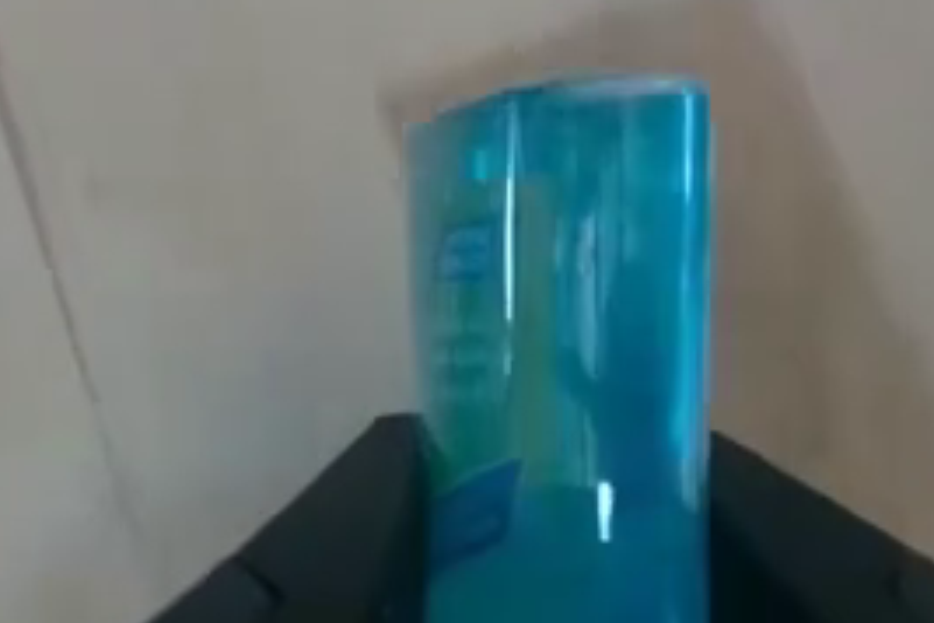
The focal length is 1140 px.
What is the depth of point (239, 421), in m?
0.130
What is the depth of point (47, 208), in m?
0.135
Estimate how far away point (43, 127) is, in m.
0.137
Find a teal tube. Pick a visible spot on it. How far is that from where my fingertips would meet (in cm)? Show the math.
Where the fingertips would meet: pixel (543, 457), depth: about 11.0 cm
Teal tube: pixel (561, 442), depth: about 8.3 cm
Ahead = object depth - fingertip depth = 8.3 - 11.0 = -2.7 cm
Right of the fingertips: about -0.1 cm
Down from the fingertips: about -0.6 cm
Distance = sqrt(ahead^2 + right^2 + down^2) = sqrt((-2.7)^2 + (-0.1)^2 + (-0.6)^2) = 2.8 cm
